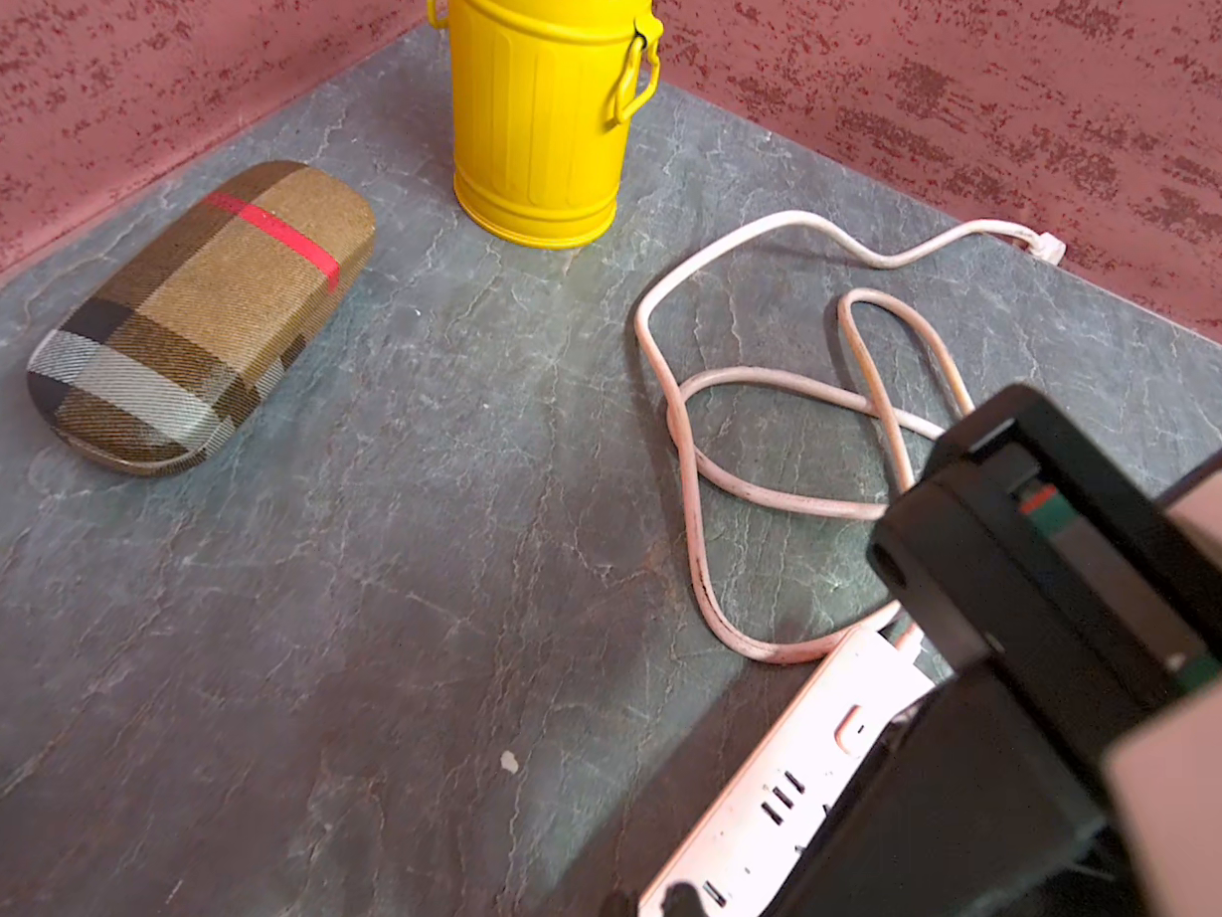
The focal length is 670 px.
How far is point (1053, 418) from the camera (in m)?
0.09
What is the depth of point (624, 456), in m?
0.31
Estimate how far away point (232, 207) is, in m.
0.28
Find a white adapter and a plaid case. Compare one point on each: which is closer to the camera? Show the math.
White adapter: pixel (739, 851), depth: about 20.1 cm
Plaid case: pixel (175, 350), depth: about 24.3 cm
Compare the depths: 20.1 < 24.3
Closer: white adapter
